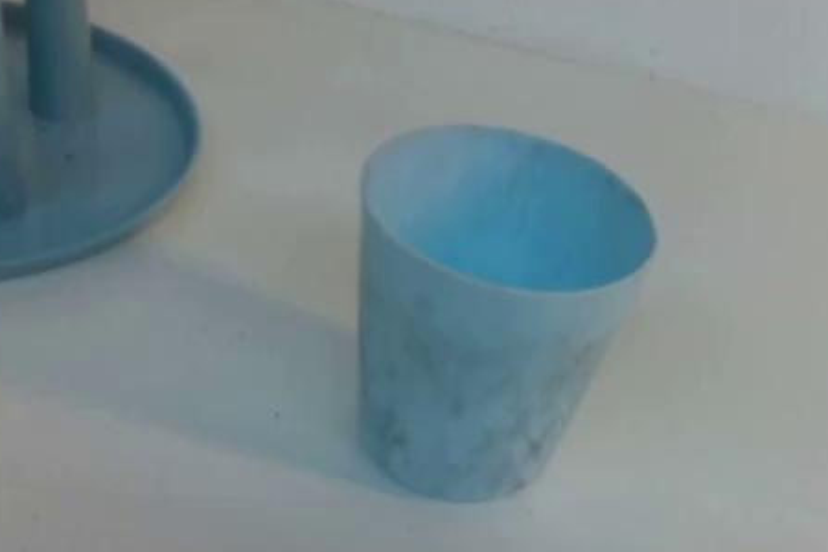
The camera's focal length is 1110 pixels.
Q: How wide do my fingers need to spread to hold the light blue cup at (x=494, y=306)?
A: 68 mm
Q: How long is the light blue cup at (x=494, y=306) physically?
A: 104 mm
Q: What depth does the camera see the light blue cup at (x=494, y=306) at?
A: 259 mm
